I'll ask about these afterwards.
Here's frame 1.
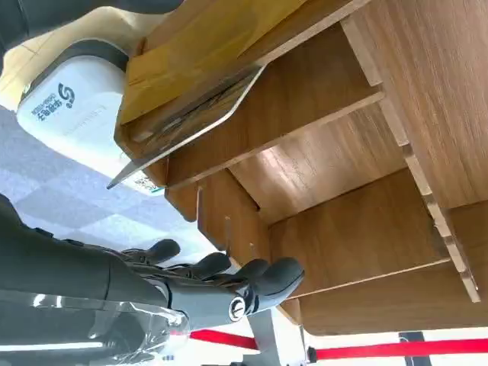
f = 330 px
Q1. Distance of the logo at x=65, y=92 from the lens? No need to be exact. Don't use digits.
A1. seventeen centimetres

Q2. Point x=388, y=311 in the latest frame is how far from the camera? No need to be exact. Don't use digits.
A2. twenty centimetres

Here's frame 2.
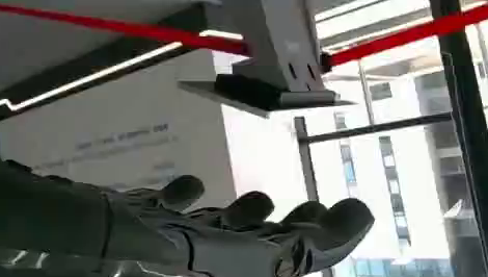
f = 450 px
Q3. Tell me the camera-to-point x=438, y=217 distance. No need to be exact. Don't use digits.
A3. three hundred forty-five centimetres

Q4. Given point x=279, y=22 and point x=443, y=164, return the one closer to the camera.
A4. point x=279, y=22

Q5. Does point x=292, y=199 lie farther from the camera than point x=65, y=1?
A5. yes

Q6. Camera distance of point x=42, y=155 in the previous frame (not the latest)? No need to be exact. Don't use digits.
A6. one hundred fifty centimetres

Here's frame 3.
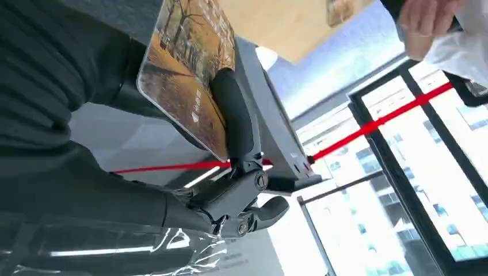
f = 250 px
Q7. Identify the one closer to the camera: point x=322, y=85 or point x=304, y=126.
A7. point x=322, y=85

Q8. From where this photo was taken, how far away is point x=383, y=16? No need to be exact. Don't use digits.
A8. two hundred eight centimetres

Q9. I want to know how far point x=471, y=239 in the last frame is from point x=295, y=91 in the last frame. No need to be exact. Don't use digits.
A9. two hundred forty-three centimetres

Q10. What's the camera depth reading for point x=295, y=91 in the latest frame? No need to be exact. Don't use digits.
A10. two hundred eighty-one centimetres

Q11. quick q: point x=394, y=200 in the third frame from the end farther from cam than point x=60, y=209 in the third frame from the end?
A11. no

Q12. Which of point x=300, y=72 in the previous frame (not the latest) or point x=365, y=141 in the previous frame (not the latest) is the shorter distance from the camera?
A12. point x=300, y=72 in the previous frame (not the latest)

